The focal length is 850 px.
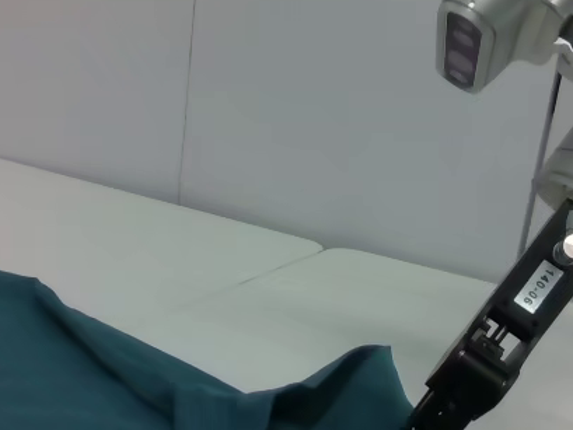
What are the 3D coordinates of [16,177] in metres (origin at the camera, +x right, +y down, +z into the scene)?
(-0.314, -0.044, 0.984)

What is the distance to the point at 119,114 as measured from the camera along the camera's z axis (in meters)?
0.987

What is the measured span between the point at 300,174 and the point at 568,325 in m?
0.315

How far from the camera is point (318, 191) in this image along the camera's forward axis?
0.891 metres

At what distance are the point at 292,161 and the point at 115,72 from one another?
24.2 cm

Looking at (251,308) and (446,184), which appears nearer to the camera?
(251,308)

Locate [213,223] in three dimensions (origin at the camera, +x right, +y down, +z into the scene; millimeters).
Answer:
(-77, 9, 899)

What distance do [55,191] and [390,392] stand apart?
0.587 meters

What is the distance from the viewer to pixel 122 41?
96.8 centimetres

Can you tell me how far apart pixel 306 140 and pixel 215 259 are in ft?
0.612

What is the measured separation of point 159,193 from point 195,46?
0.173 metres

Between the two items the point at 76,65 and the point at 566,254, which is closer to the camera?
the point at 566,254

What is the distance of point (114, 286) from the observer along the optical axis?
662 millimetres

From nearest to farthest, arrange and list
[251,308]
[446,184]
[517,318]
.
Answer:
1. [517,318]
2. [251,308]
3. [446,184]

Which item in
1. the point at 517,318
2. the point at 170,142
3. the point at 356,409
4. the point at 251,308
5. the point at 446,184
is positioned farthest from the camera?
the point at 170,142

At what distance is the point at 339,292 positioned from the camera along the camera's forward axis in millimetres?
725

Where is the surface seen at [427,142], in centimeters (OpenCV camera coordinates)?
(13.6, -7.0, 83.2)

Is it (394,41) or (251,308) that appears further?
(394,41)

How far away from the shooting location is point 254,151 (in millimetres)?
918

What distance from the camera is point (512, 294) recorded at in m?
0.399

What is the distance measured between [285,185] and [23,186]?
294mm

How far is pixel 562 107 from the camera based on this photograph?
774 mm

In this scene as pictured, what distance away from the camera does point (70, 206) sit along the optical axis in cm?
88.8
